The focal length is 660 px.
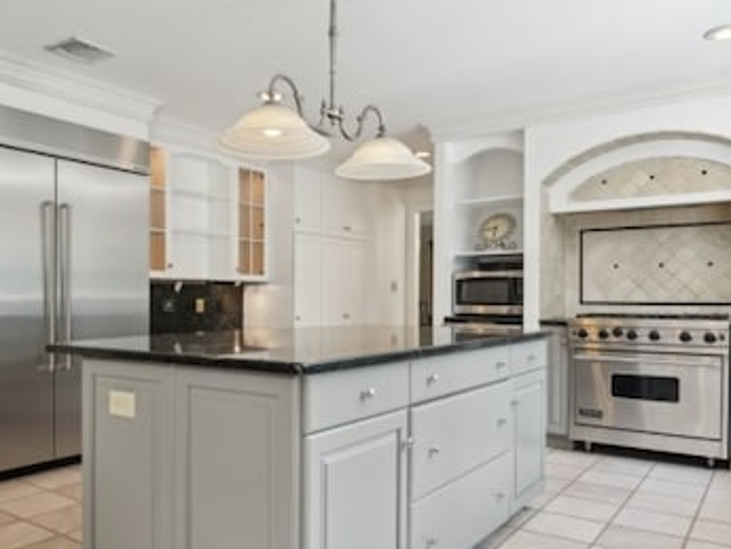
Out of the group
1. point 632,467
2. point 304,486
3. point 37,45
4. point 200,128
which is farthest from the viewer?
point 200,128

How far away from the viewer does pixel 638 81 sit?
4219 mm

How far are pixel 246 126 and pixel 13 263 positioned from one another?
1.94 meters

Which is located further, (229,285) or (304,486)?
(229,285)

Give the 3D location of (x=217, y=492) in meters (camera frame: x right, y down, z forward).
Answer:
(-0.42, 0.62, 1.81)

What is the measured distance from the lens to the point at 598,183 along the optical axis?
4693 mm

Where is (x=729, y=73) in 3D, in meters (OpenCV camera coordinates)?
(2.13, -1.17, 4.08)

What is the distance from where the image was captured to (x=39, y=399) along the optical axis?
3.71m

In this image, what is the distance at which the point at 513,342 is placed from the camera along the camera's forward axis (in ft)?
9.66

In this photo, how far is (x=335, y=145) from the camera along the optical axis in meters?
5.79

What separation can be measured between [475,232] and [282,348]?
11.9 ft

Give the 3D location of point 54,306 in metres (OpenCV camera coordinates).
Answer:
(-1.85, 0.19, 3.76)

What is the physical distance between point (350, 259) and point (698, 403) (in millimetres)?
3336

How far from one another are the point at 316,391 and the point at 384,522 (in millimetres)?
567

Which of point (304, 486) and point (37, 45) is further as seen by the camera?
point (37, 45)

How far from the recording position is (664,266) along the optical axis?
191 inches

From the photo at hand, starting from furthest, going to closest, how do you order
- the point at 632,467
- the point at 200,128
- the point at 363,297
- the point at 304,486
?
1. the point at 363,297
2. the point at 200,128
3. the point at 632,467
4. the point at 304,486

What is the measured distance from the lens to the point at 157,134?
490 cm

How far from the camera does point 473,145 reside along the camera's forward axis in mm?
5160

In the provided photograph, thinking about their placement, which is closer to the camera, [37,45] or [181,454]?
[181,454]

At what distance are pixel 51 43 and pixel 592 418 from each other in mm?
4023

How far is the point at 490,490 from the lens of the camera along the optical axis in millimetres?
2746

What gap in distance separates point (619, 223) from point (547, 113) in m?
0.99
